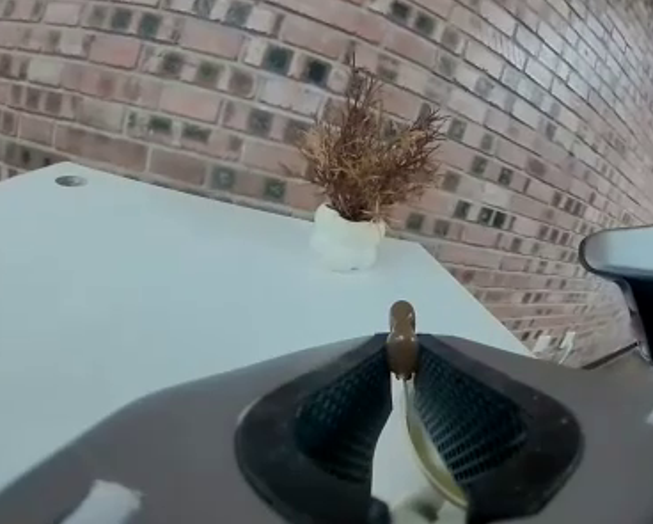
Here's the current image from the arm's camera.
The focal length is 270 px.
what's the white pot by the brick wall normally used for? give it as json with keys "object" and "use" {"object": "white pot", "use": "holding plants"}
How long would a straight line from the surface at (494, 198) to the surface at (595, 102) be (centimeters)? Reply in plain English. The estimated distance from the surface at (595, 102) to the surface at (494, 198) is 53.5 cm.
How far is the surface at (437, 402) from where the picture was taken (centimeters)? Reply in plain English. The surface at (437, 402) sits 9.1 cm from the camera.
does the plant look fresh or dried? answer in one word dried
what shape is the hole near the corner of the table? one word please round
How far from the camera would you say the spoon at (398, 329) is (centimeters)? Reply in plain English. By my estimate, the spoon at (398, 329) is 10.7 cm from the camera.
